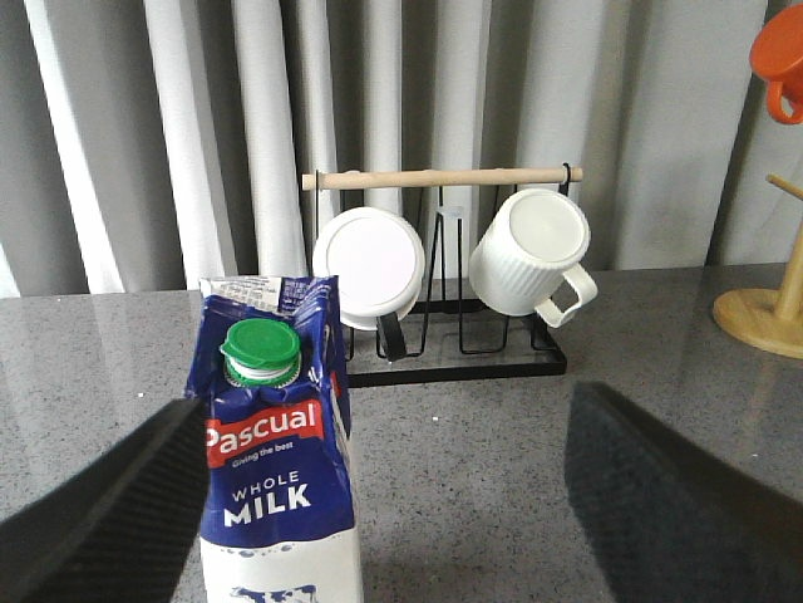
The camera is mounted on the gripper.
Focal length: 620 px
From the hand's current position, the milk at (279, 466) is to the left.
Aligning the fingers with the milk at (279, 466), as seen in the wrist camera, takes a vertical move of 93 mm down.
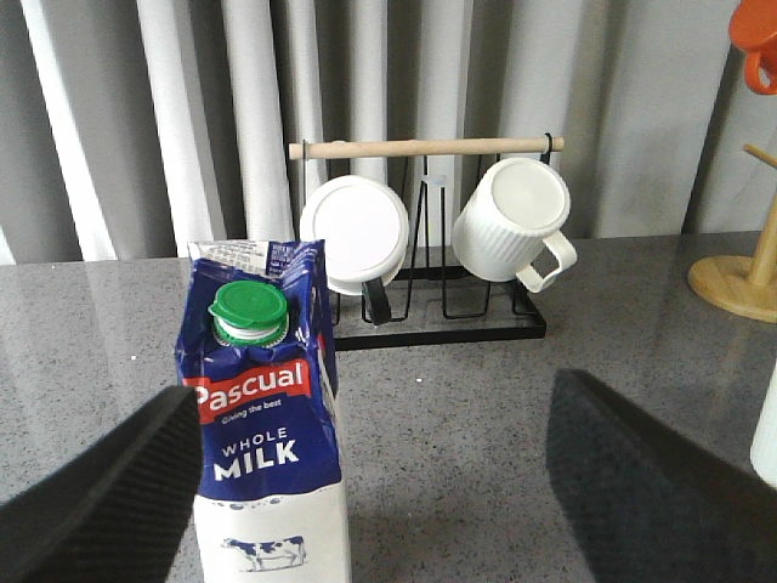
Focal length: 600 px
From the hand's current position, the green cap is to the left.
